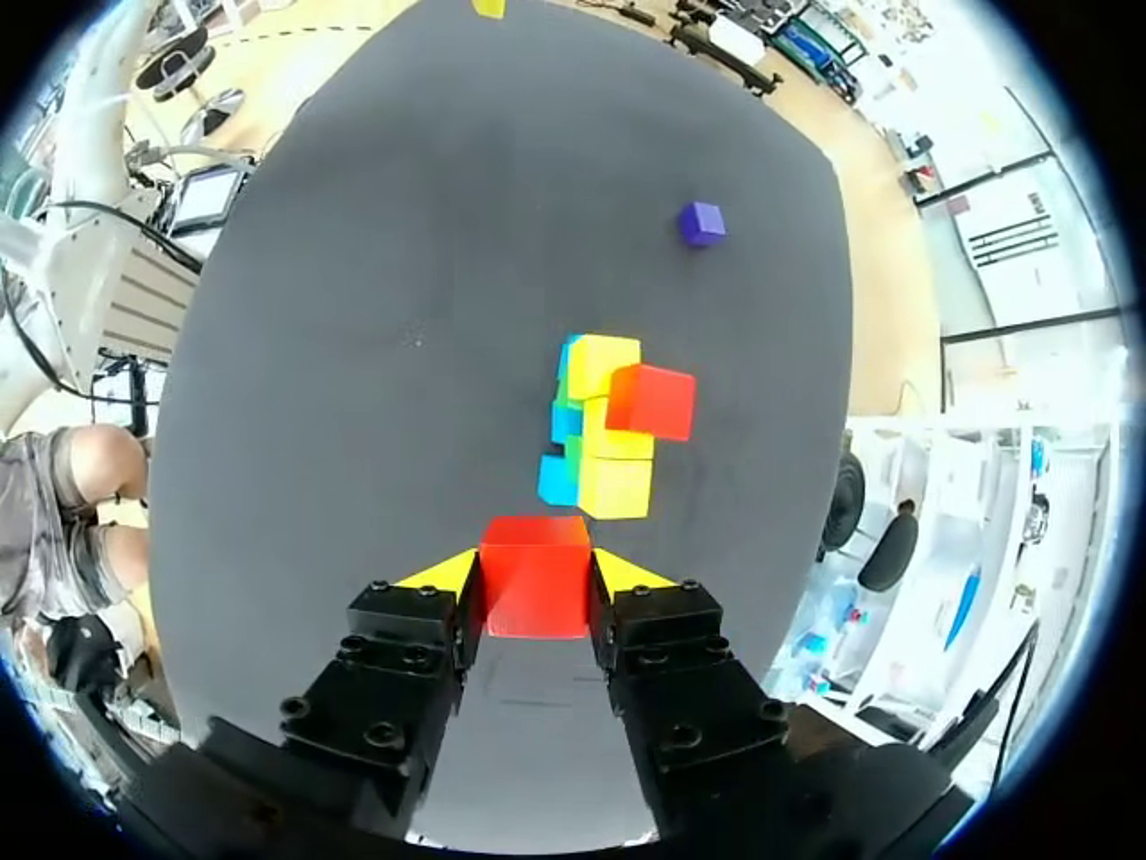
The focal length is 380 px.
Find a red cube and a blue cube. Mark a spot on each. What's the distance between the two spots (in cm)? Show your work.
Red cube: at (650, 398), depth ≈ 15.9 cm
Blue cube: at (555, 484), depth ≈ 24.5 cm
Difference in the image plane ≈ 6.5 cm
Depth difference = 24.5 - 15.9 = 8.6 cm
Straight-line distance = sqrt(difference in the image plane^2 + depth difference^2) = sqrt(6.5^2 + 8.6^2) = 10.8 cm
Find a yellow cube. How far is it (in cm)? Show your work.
Location: (595, 353)
Edges: (604, 335), (604, 395)
Apparent size = 395 - 335 = 60 px
True size ≈ 2.9 cm
Distance from the camera = focal length * true size / apparent size = 380 * 2.9 / 60 = 18.4 cm
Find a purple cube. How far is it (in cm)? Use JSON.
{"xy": [702, 223], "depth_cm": 27.4}
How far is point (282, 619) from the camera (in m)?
0.216
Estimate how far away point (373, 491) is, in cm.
23.8
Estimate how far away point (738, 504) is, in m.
0.299
